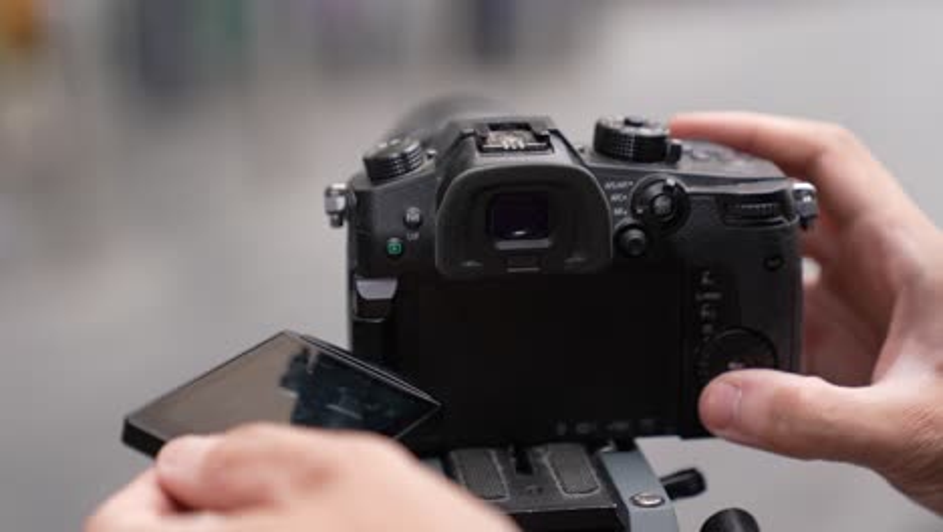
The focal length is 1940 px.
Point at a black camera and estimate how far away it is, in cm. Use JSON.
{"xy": [567, 275], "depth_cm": 54.8}
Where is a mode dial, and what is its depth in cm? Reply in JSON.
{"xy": [635, 140], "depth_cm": 54.9}
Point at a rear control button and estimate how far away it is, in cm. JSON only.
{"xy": [734, 353], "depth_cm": 56.4}
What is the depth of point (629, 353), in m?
0.561
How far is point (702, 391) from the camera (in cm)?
56.1
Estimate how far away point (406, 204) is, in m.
0.540
